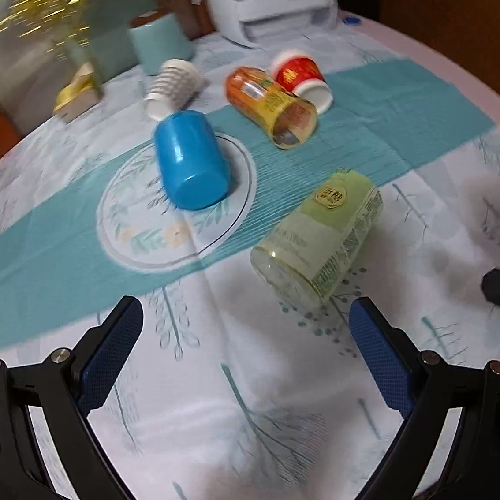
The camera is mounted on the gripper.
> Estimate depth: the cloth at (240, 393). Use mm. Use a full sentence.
Measured from the camera, the cloth at (240, 393) is 183 mm away.
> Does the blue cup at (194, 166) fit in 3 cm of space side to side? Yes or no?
no
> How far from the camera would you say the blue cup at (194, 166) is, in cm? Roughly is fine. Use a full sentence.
The camera is separated from the blue cup at (194, 166) by 25 cm.
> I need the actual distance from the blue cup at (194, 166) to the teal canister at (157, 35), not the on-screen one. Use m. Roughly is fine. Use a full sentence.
The teal canister at (157, 35) lies at a distance from the blue cup at (194, 166) of about 0.38 m.
